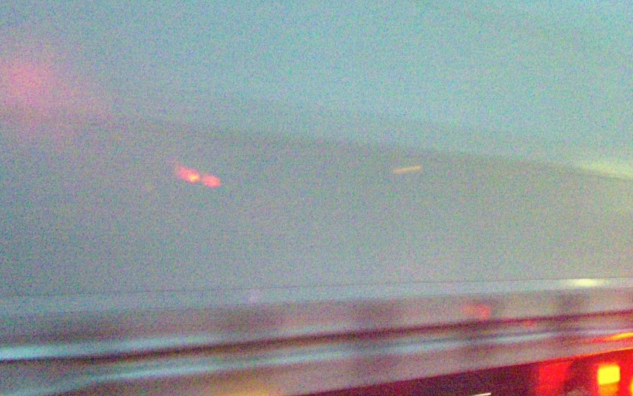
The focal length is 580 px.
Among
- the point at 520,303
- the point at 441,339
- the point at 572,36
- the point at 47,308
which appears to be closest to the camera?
the point at 47,308

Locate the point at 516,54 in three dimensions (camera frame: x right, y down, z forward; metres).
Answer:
(0.90, -0.62, 2.59)

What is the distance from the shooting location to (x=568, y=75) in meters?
2.74

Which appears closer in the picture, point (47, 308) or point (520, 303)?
point (47, 308)

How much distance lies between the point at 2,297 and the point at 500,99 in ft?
6.64

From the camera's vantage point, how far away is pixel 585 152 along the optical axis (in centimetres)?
282

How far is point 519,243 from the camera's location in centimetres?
257

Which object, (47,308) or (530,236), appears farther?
(530,236)

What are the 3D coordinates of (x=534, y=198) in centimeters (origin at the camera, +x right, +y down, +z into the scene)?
(102, 0, 262)

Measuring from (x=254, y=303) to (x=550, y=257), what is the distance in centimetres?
152

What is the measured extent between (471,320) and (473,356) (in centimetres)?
16

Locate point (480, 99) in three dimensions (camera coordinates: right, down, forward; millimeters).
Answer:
(713, -405, 2473)

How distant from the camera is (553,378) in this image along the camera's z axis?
109 inches

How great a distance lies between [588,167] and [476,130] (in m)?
0.73

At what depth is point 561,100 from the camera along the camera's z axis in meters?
2.73

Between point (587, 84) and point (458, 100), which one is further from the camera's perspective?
point (587, 84)

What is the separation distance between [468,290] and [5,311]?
167cm

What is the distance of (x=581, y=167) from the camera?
2.76 metres

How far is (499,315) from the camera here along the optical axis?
2476 millimetres

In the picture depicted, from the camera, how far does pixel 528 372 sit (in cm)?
280

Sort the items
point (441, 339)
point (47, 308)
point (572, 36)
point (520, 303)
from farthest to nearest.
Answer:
point (572, 36) → point (520, 303) → point (441, 339) → point (47, 308)

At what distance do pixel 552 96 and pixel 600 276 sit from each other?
35.3 inches

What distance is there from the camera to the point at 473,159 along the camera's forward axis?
96.5 inches
